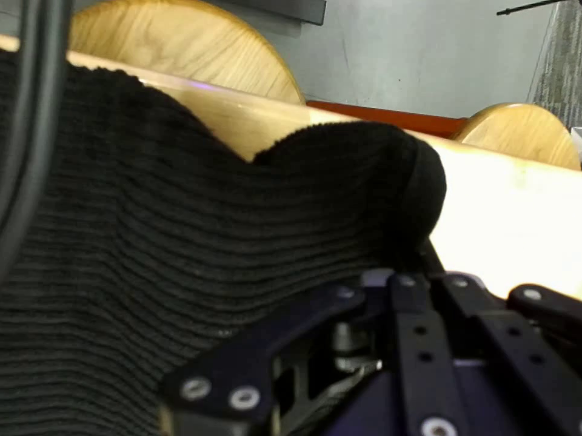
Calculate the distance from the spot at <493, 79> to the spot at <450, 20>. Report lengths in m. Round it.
0.3
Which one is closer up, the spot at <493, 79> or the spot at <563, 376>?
spot at <563, 376>
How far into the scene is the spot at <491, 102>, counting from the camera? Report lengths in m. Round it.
1.6
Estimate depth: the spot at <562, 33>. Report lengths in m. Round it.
1.6
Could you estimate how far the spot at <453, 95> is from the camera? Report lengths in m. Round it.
1.5
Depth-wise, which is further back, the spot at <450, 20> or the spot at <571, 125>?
spot at <571, 125>
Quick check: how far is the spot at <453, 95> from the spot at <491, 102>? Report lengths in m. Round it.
0.2
